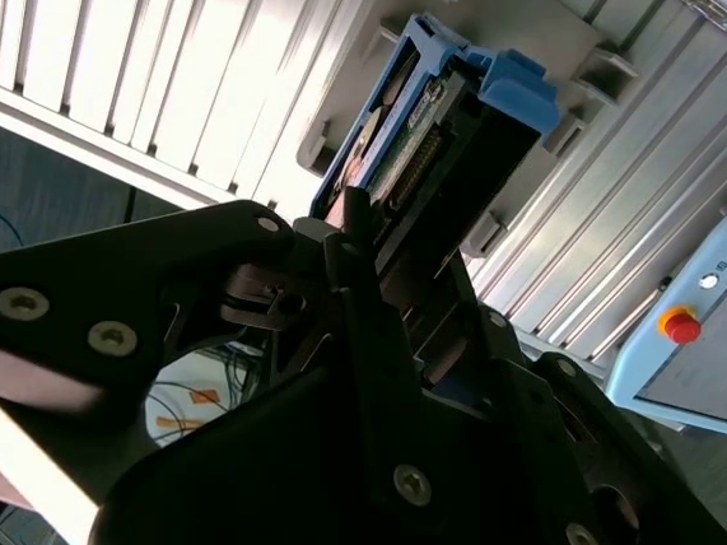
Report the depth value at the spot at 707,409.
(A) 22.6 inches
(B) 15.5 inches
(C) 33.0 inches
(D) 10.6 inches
A
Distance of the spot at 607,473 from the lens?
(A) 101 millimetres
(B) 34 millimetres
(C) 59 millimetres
A
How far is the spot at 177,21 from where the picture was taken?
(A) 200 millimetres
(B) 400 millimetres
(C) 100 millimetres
B
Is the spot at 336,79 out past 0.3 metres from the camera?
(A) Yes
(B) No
A
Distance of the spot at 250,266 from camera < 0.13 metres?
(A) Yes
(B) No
A
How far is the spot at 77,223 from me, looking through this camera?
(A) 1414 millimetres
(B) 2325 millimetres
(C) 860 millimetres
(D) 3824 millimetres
A
